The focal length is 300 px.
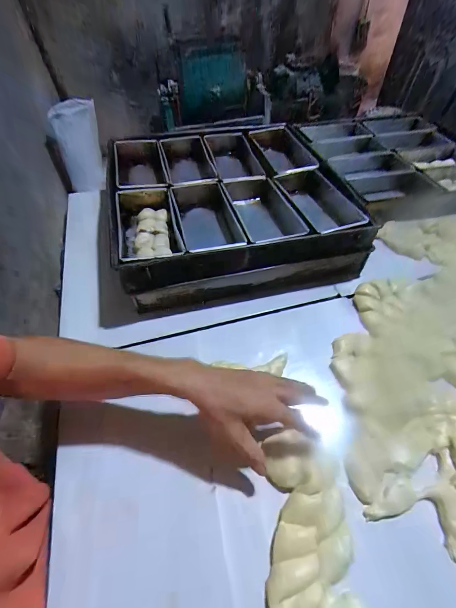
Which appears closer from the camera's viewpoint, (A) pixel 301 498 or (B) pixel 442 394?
(A) pixel 301 498

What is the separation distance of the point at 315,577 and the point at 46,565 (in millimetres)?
297

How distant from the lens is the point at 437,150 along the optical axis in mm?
860

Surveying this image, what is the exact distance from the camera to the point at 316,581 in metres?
0.297

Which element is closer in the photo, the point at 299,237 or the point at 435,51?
the point at 299,237

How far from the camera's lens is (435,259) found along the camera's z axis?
1.994 ft

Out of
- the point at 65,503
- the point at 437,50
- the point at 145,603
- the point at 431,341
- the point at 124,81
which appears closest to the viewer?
the point at 145,603

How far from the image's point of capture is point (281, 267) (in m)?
0.522

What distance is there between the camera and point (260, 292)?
0.545 meters

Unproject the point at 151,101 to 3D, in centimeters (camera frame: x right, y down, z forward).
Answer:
(-15.0, -39.8, 58.3)

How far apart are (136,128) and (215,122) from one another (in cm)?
21.6

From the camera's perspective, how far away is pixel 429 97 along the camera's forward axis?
807 mm

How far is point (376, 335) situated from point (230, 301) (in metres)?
0.255

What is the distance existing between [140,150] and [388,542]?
845mm

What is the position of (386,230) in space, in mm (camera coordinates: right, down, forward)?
(355, -164, 668)

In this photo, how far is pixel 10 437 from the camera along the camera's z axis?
0.370m

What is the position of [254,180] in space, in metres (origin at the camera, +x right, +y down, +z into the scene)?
(0.056, -0.259, 0.621)

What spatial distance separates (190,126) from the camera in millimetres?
703

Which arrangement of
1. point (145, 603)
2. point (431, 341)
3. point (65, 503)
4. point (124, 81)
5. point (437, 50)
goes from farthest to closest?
point (437, 50)
point (124, 81)
point (431, 341)
point (65, 503)
point (145, 603)

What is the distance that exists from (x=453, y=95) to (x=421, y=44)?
0.586 ft

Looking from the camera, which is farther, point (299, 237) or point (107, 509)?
point (299, 237)

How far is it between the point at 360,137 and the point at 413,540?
38.11 inches

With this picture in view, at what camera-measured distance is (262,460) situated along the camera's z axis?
32.8 centimetres
